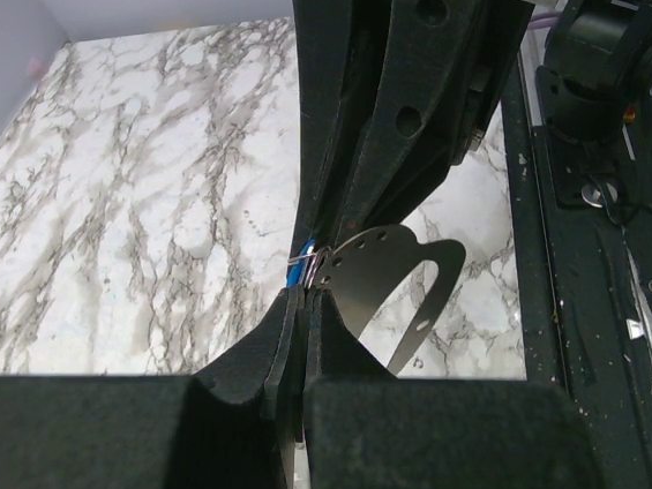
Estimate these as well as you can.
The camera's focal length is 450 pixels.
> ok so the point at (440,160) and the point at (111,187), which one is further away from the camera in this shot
the point at (111,187)
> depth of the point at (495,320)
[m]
roughly 0.382 m
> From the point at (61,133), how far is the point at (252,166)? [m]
roughly 0.322 m
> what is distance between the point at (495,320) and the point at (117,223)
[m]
roughly 0.424 m
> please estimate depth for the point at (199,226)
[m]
roughly 0.500 m
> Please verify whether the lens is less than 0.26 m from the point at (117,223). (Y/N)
N
